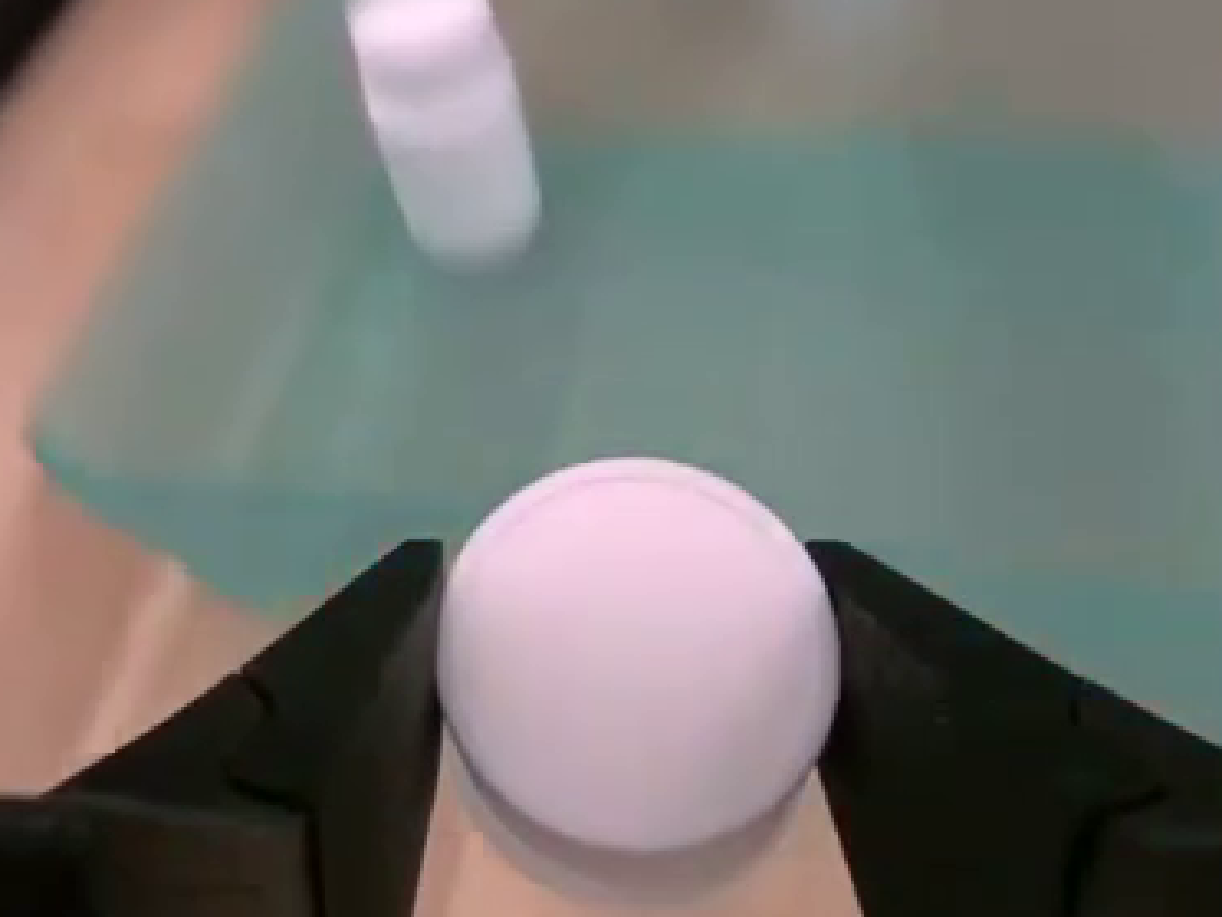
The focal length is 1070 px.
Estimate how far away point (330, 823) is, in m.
0.065
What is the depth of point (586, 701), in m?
0.090
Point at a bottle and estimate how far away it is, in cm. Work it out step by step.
Position in the image: (428, 41)
Endpoints: (371, 127), (516, 96)
Size in the image = √((516 − 371)² + (127 − 96)²) = 148 px
Physical size ≈ 3.8 cm
Distance from the camera = focal length × physical size ÷ size in the image = 1070 × 3.8 ÷ 148 = 27.5 cm
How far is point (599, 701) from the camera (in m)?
0.090
